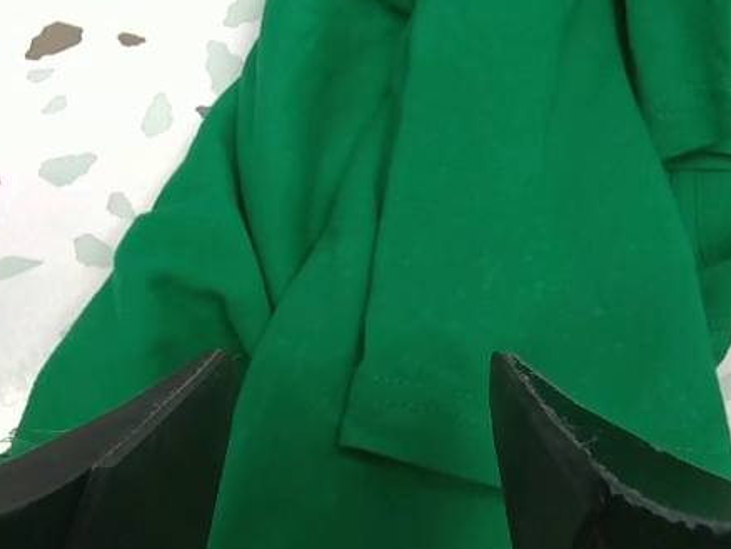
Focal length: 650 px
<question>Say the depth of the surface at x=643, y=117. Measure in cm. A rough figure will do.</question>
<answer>roughly 22 cm</answer>
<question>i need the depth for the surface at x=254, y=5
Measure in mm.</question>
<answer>roughly 226 mm</answer>
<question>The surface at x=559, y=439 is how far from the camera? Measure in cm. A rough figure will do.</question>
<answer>roughly 9 cm</answer>
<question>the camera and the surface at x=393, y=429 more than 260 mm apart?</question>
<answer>no</answer>
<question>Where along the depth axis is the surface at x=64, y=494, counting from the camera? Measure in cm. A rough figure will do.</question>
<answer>roughly 7 cm</answer>
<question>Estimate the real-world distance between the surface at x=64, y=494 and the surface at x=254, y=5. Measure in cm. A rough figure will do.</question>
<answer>roughly 19 cm</answer>
